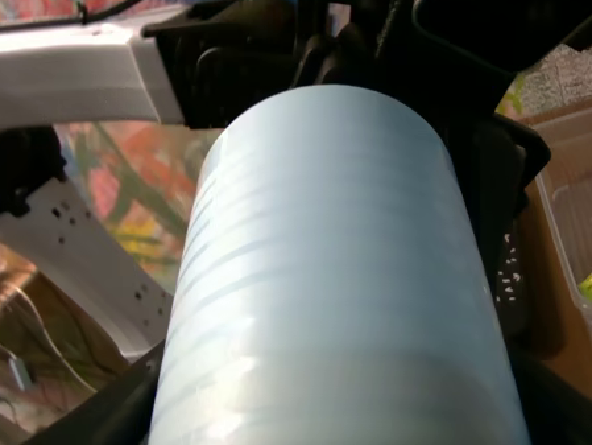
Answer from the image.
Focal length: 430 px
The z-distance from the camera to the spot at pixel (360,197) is 83 mm.
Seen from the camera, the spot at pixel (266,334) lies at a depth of 69 mm.
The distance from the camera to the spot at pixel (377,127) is 95 mm.
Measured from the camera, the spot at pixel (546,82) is 712 mm away.
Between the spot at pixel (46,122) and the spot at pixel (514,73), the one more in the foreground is the spot at pixel (514,73).
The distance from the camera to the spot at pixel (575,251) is 473 mm.
